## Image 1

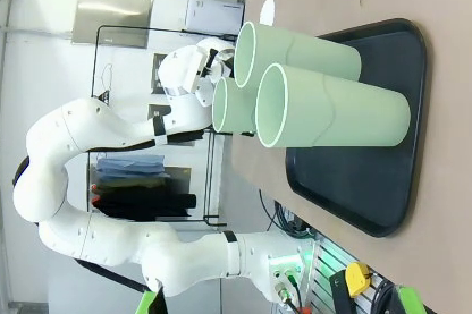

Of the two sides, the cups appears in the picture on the right.
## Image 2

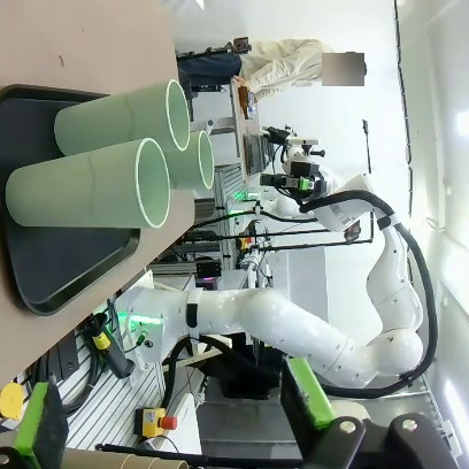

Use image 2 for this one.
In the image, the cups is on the left.
